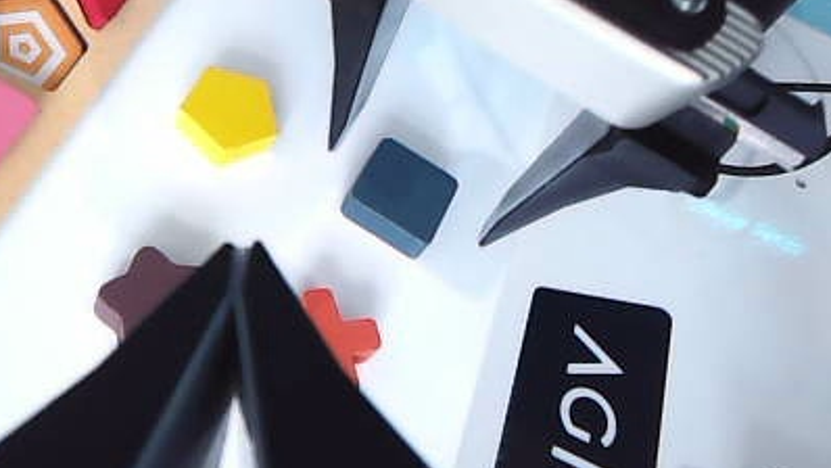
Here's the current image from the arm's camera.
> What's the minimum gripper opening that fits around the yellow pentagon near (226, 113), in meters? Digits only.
0.035
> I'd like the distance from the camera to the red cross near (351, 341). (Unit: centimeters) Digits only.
30.5
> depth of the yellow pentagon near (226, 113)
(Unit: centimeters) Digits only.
33.9
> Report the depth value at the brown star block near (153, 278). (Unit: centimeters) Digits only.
29.8
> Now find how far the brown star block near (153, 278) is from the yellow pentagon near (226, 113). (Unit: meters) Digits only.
0.069
